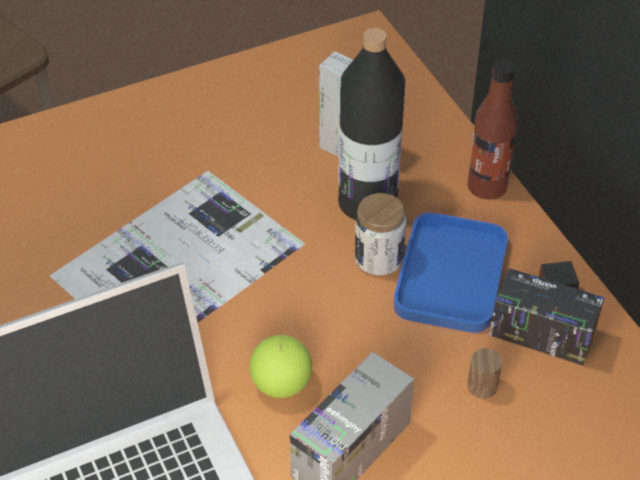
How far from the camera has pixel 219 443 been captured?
1.611m

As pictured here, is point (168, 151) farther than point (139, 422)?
Yes

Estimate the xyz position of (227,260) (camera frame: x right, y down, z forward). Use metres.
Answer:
(-0.131, 0.029, 1.830)

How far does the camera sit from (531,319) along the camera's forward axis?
1.683 metres

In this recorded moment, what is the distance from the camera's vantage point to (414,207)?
6.237 feet

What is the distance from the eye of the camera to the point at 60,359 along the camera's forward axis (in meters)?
1.531

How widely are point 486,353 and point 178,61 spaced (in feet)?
6.423

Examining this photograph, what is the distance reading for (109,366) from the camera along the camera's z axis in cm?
156.5

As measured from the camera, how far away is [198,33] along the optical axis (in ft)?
11.457

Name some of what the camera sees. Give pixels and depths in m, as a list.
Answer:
- tray [451,272]: 1.813 m
- box [353,423]: 1.529 m

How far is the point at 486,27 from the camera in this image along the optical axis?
2360 millimetres

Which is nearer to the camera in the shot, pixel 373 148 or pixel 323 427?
pixel 323 427

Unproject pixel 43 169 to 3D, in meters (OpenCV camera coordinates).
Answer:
(-0.418, -0.107, 1.952)

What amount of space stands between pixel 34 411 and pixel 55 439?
5.2cm

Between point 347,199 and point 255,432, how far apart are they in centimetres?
39.7

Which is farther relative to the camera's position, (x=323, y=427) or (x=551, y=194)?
(x=551, y=194)

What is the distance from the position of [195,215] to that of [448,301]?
1.296ft

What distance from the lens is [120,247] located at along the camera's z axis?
6.058 feet
